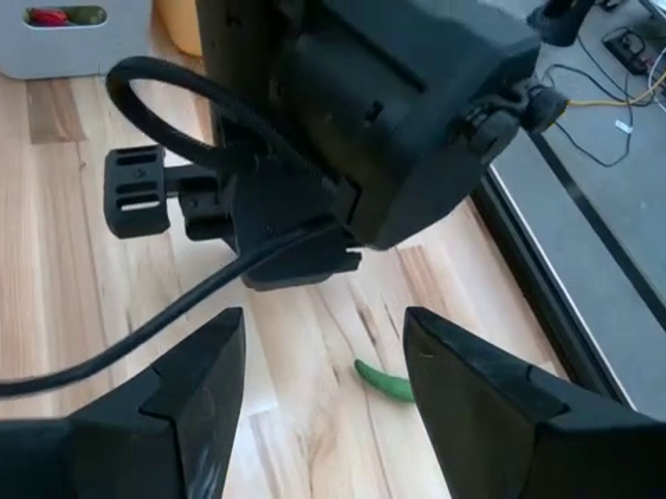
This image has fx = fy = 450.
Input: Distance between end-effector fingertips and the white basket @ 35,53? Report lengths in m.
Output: 0.355 m
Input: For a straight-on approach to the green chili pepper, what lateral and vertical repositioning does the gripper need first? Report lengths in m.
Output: Right: 0.062 m, down: 0.133 m
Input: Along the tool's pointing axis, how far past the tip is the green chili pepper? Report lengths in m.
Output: 0.153 m
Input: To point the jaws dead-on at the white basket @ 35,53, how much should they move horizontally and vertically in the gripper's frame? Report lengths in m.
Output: Left: 0.204 m, up: 0.079 m
